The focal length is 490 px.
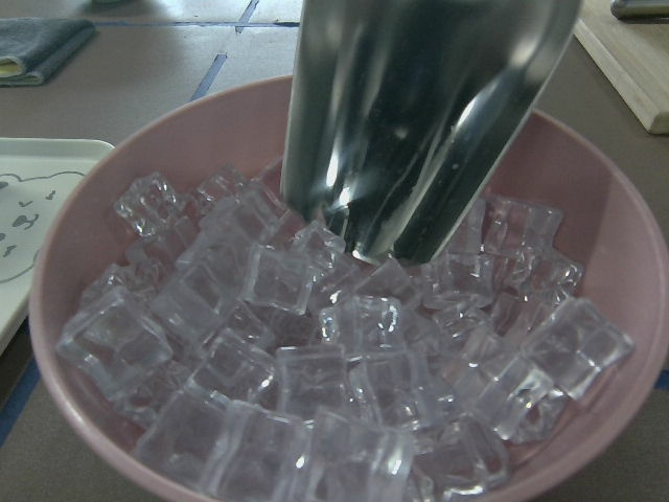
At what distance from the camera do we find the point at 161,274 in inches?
7.52

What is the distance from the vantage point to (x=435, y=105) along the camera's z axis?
172 millimetres

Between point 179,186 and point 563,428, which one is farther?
point 179,186

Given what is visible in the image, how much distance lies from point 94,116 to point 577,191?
374 mm

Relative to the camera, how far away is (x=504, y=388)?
147 millimetres

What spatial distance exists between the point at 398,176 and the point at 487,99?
0.042 metres

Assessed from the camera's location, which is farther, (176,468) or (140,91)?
(140,91)

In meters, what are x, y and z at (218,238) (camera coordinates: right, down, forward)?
(-0.048, -0.006, 0.200)

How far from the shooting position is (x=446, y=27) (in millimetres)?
160

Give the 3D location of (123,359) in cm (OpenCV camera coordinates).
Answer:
(-6.3, 3.1, 14.4)

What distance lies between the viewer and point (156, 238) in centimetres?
19.8

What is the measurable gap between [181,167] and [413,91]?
113mm

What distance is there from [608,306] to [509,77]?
8.4 cm

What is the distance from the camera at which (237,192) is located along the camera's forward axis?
0.226m

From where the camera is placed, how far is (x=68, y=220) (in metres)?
0.171

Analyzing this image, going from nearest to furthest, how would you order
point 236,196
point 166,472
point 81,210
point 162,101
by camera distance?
point 166,472
point 81,210
point 236,196
point 162,101

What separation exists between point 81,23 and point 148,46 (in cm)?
8.3

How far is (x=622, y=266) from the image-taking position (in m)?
0.163

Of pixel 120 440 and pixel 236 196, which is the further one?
pixel 236 196

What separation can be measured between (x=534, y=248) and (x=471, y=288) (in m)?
0.031

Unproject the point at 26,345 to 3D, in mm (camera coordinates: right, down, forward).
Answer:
(-157, 47, 247)

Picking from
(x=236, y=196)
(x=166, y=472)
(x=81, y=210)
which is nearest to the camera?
(x=166, y=472)

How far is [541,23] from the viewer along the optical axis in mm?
153
